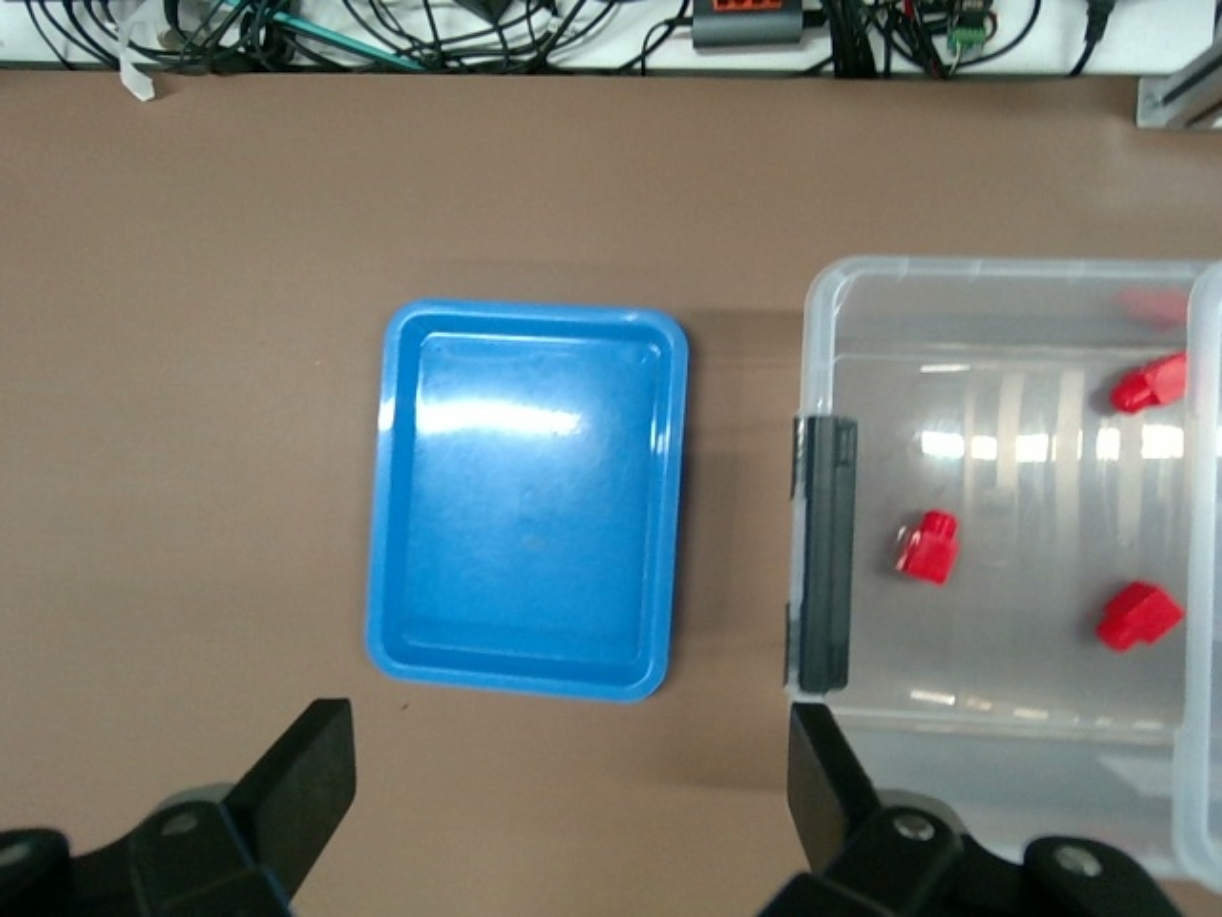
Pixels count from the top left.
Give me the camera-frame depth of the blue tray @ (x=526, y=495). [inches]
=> about 26.2 inches
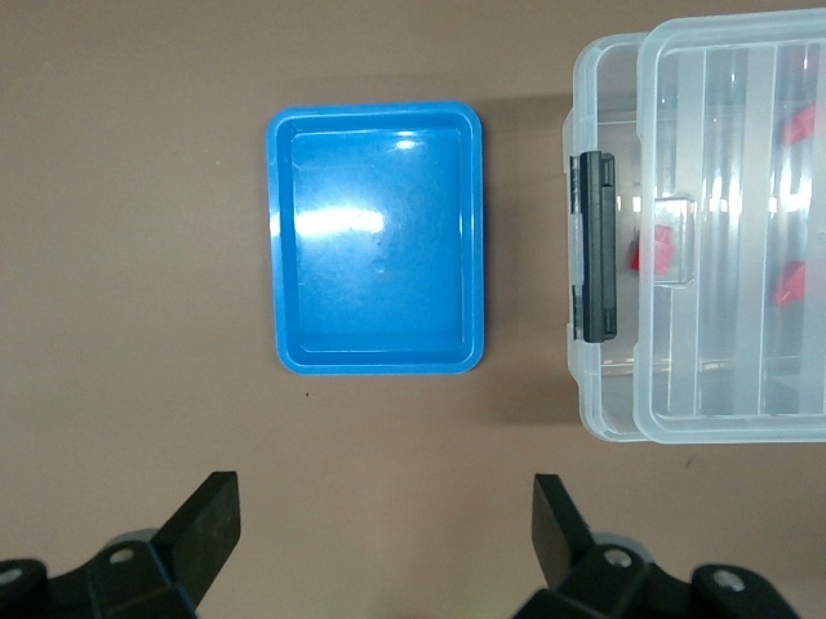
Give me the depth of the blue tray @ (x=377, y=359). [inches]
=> about 25.9 inches
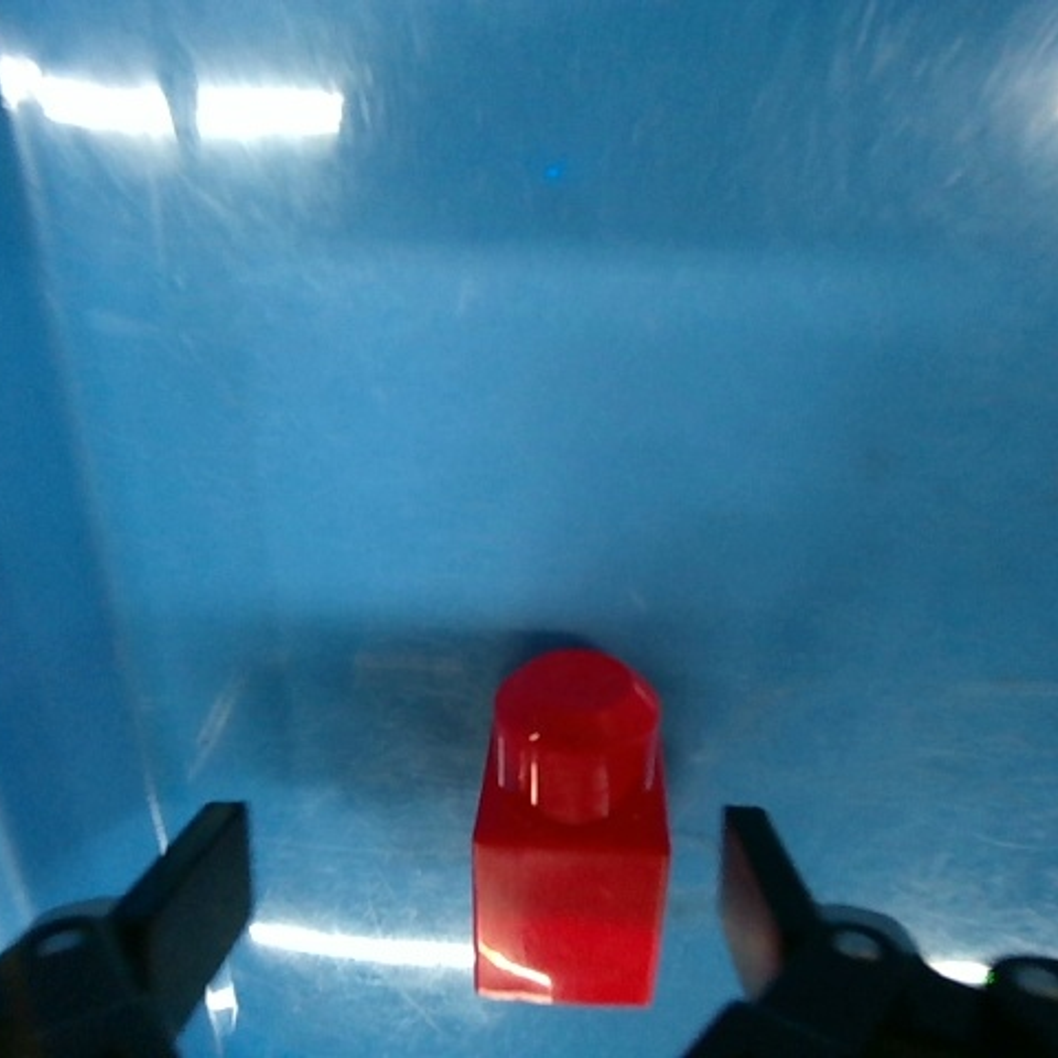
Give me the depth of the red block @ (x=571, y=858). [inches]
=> about 5.3 inches
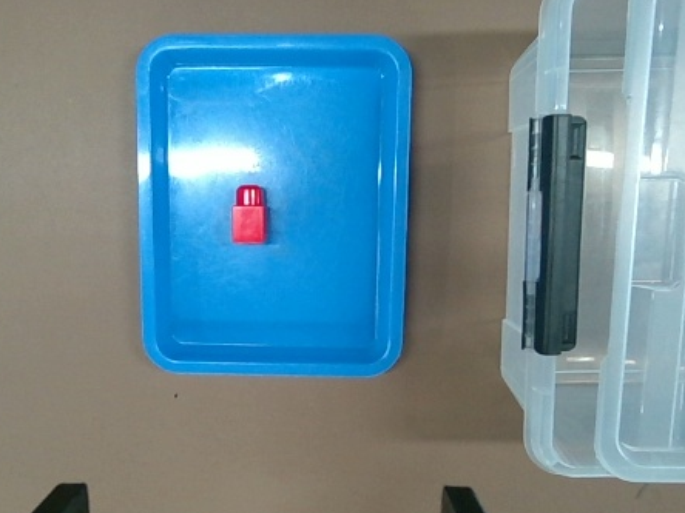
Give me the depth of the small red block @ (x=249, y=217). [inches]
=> about 23.2 inches
